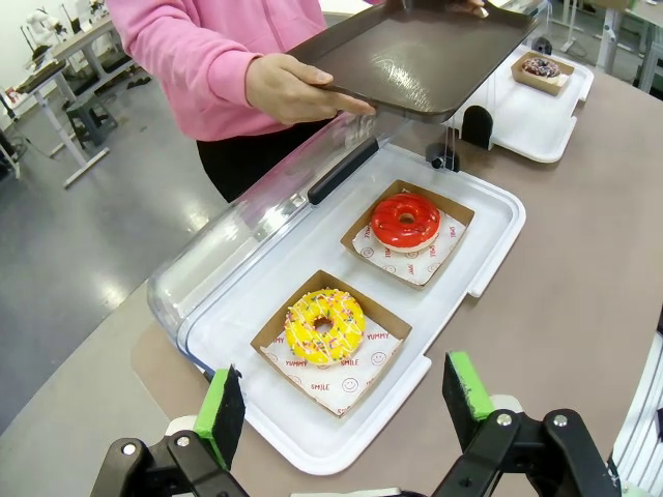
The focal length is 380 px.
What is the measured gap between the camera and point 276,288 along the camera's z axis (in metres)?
0.502

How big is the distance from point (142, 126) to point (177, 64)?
2833mm

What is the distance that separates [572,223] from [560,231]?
0.029 meters

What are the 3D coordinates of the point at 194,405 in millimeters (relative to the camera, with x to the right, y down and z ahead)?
(-175, 193, 431)

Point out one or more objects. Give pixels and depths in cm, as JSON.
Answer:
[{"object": "red donut", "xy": [405, 222], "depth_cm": 50.2}, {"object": "yellow donut", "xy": [324, 327], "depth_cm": 43.3}]

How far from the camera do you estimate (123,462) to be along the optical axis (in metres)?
0.075

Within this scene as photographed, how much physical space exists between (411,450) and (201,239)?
306mm

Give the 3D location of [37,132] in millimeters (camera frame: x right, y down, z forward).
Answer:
(-3750, -1562, 3564)

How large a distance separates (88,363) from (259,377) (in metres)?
1.557

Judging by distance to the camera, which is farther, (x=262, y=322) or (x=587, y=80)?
(x=587, y=80)

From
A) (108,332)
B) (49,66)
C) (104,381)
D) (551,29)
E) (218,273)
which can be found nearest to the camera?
(218,273)

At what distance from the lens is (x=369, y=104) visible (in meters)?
0.379

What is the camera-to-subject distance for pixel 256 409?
393 millimetres

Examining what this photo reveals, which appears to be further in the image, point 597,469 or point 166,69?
point 166,69

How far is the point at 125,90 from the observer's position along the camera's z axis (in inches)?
135.23

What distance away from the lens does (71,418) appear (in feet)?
4.318

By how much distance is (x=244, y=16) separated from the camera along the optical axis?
529mm

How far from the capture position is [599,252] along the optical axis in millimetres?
449
